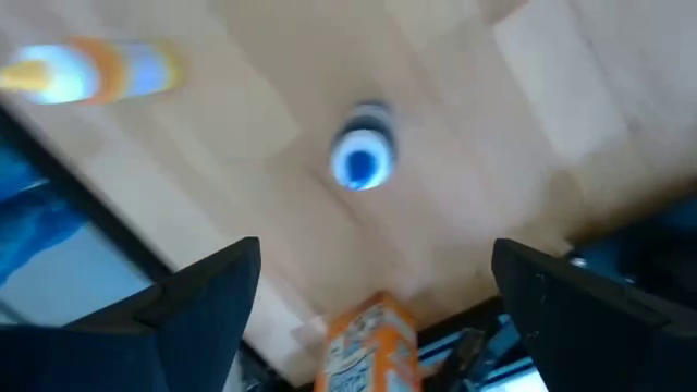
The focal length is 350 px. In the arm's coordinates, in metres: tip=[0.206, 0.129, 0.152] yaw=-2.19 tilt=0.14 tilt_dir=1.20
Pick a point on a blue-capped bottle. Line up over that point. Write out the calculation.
Blue-capped bottle: pixel (360, 162)
Where the gripper would land: (388, 177)
Offset right in the image ~ -0.014 m
Offset up in the image ~ 0.008 m
Image right, in the arm's axes = (cos(yaw), sin(yaw)) = (cos(-2.19), sin(-2.19)) = (-0.580, -0.814)
Image up, in the arm's axes = (-sin(yaw), cos(yaw)) = (0.814, -0.580)
Move = offset right * image right + offset up * image up = -0.014 * (-0.580, -0.814) + 0.008 * (0.814, -0.580) = (0.015, 0.007) m
New position = tip + move = (0.206, 0.129) + (0.015, 0.007) = (0.221, 0.136) m
Length of the move = sqrt(0.015**2 + 0.007**2) = 0.017 m
Lined up to begin with (within 0.02 m)? 0.017 < 0.02, so yes
